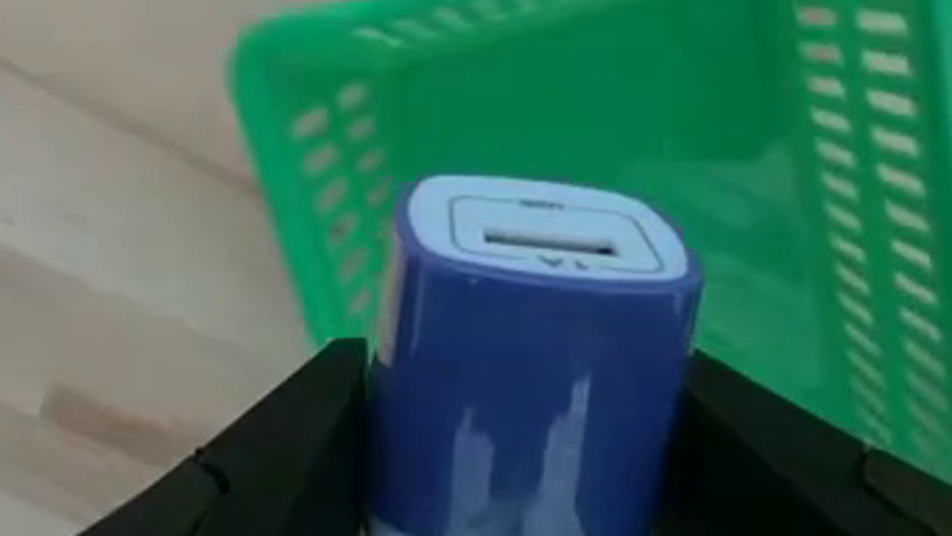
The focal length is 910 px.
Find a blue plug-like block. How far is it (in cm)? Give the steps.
Pixel: (529, 392)
Edge pixels: (371, 384), (672, 434)
Apparent span = √((672 - 371)² + (434 - 384)²) = 305 px
Physical span ≈ 2.9 cm
Distance from the camera = focal length × physical span / apparent span = 910 × 2.9 / 305 = 8.7 cm
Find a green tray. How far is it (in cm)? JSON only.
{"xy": [858, 154], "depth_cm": 18.9}
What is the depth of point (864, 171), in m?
0.190
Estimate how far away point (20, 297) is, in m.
0.234
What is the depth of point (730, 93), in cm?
20.0
